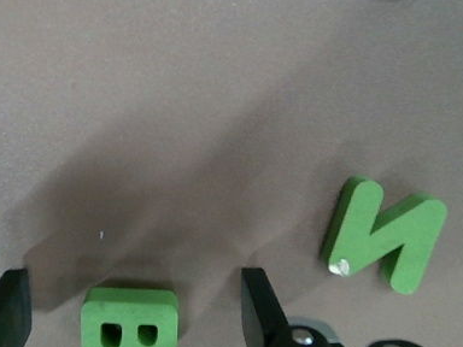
Right or left: which way to slide the gripper toward the green letter near (402, 234)?
A) right
B) left
A

To line the tool tip up with the green letter near (402, 234), do you move up or down in the image?
A) down
B) up
B

